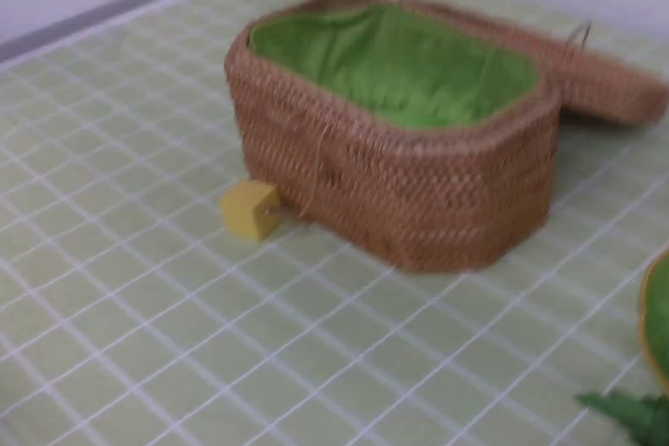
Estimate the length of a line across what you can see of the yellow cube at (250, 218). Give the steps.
Real size: about 4.7 cm
Endpoints: (247, 180), (252, 239)
Apparent size = sqrt((252 - 247)^2 + (239 - 180)^2) = 59 px
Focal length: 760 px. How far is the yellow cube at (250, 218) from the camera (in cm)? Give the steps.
Depth = focal length * real size / apparent size = 760 * 4.7 / 59 = 60.5 cm
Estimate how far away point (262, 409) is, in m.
0.494
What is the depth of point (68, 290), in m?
0.583
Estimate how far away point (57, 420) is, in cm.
49.8
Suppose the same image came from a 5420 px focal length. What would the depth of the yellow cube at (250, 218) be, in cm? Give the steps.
Depth = focal length * real size / apparent size = 5420 * 4.7 / 59 = 431.8 cm
